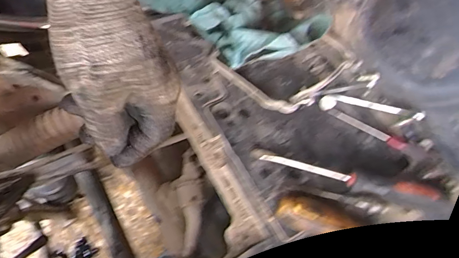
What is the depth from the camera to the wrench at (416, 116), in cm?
39.5
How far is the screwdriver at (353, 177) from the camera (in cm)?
35.0
